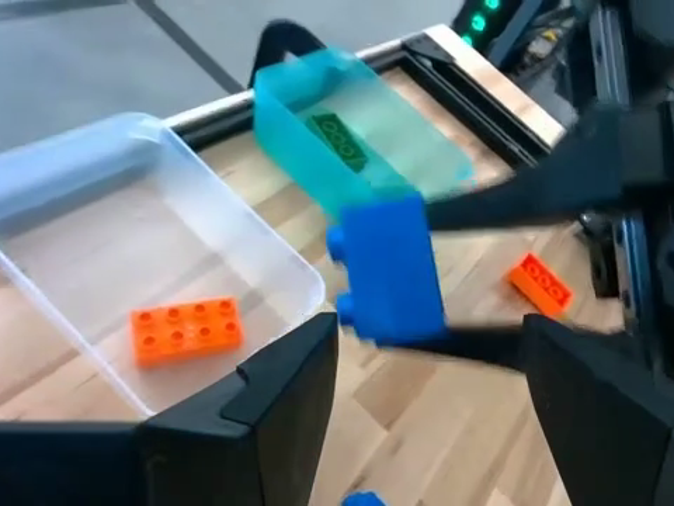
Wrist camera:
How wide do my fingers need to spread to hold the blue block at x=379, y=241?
Maybe 26 millimeters.
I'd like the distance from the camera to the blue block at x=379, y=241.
It's 141 millimeters away.
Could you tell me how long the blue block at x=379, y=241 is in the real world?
Somewhere around 44 millimeters.
